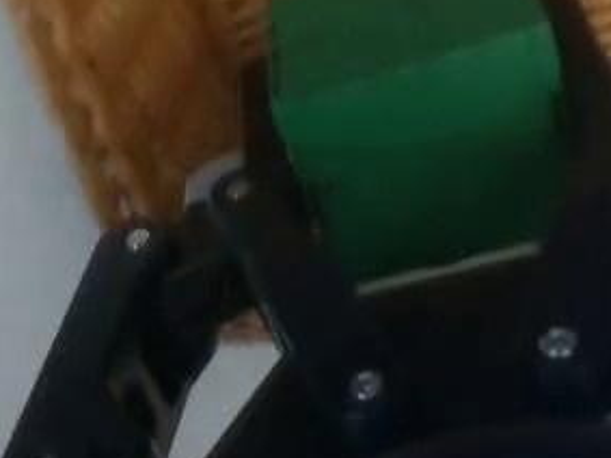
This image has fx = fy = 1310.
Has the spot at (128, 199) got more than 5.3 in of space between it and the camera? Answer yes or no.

yes

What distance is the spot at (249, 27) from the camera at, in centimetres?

About 34.7 cm from the camera.

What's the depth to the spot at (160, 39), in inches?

The camera is 13.0 in from the spot at (160, 39).

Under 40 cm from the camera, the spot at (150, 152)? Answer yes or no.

yes

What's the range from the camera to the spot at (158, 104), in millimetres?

I'd estimate 327 mm.

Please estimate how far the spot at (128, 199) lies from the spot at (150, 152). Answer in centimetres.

Somewhere around 1.4 cm.

